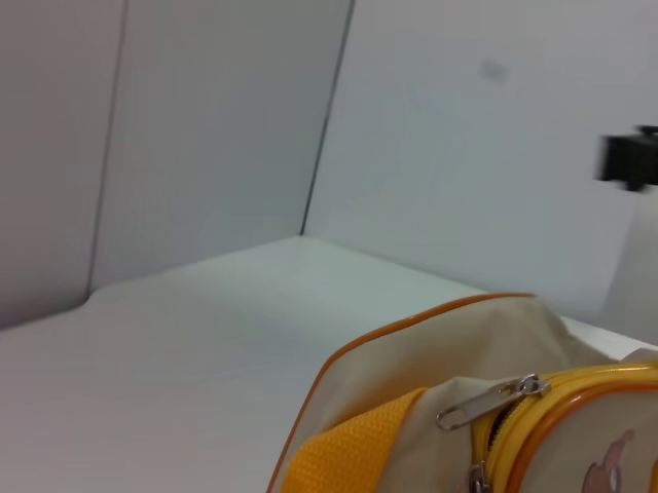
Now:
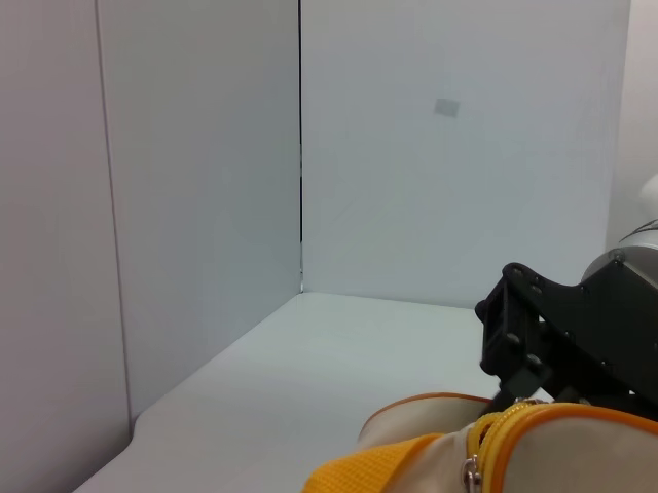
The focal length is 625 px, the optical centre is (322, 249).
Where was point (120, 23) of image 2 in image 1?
out of view
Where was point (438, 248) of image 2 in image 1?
[448, 217]
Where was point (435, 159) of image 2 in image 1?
[466, 123]
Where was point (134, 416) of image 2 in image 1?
[93, 286]
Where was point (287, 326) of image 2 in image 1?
[275, 257]
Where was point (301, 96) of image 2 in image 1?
[344, 32]
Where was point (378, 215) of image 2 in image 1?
[395, 171]
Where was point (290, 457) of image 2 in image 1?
[240, 357]
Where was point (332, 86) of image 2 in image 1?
[377, 27]
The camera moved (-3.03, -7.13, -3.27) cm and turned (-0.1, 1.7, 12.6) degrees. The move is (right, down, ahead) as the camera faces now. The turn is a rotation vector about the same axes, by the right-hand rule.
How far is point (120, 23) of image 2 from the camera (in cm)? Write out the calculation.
Match in image 1: out of view, so can't triangulate
Depth: about 49.5 cm
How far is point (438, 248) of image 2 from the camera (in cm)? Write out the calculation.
Match in image 1: (448, 217)
Lens distortion: small
With the camera's turn undone = (448, 217) rotated by (0.1, -1.7, -12.6) degrees = (419, 192)
Parallax in y = 192 - 248 = -56 px
Pixels from centre = 192 - 249 = -57 px
Depth = (focal length * move down - pixels from centre * move ahead) / parallax = (625 * (-7.13) - (-57) * (-3.27)) / (-56) = (-4456.25 - 186.39) / (-56) = -4642.64 / (-56) = 82.9 cm
